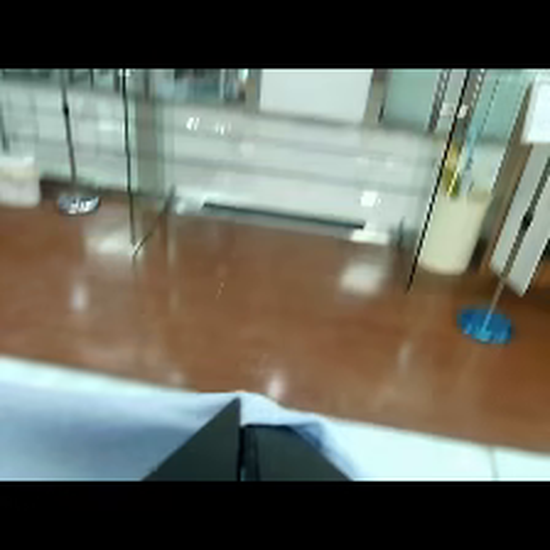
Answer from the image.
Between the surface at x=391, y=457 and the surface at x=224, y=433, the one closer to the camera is the surface at x=224, y=433.
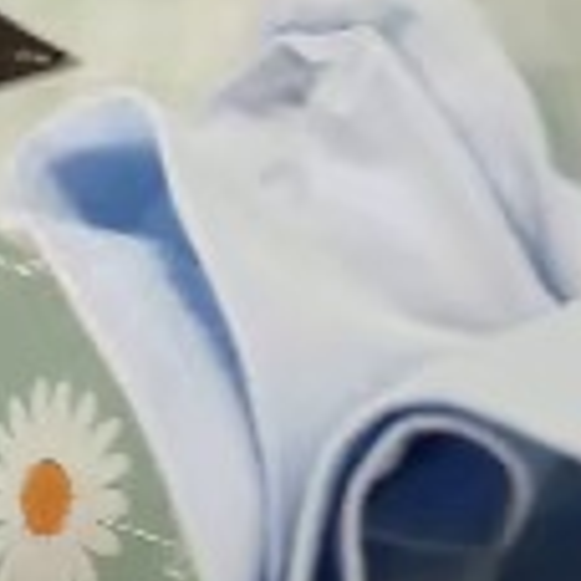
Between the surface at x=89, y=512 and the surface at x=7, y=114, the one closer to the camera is the surface at x=89, y=512.
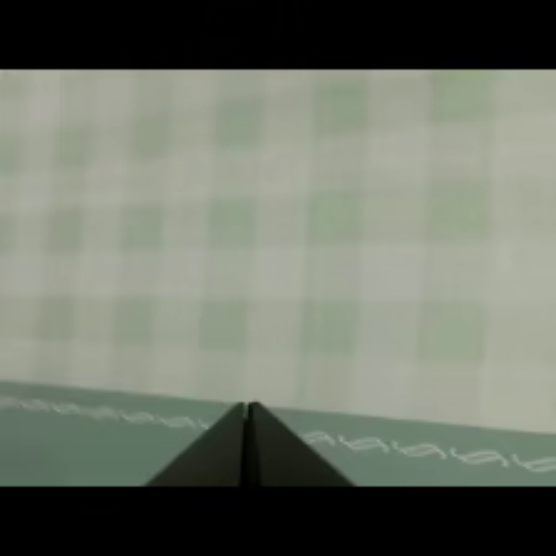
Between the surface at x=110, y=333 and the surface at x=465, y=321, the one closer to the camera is the surface at x=465, y=321.
